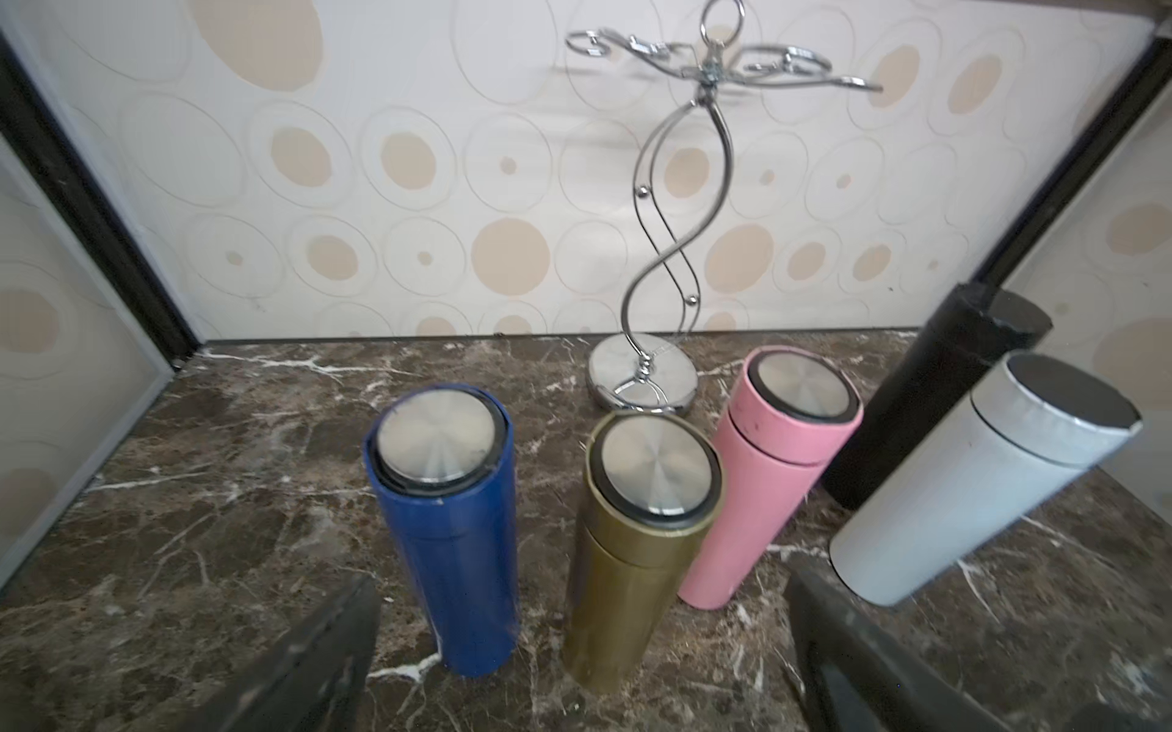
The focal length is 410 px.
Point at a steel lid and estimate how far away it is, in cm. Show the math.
Location: (437, 435)
Endpoints: (375, 437), (498, 437)
Size in the image = 498 - 375 = 123 px
Actual size: about 5.1 cm
Distance = focal length * actual size / size in the image = 410 * 5.1 / 123 = 17.0 cm
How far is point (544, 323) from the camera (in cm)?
62.2
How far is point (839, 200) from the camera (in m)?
0.567
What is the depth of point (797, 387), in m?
0.223
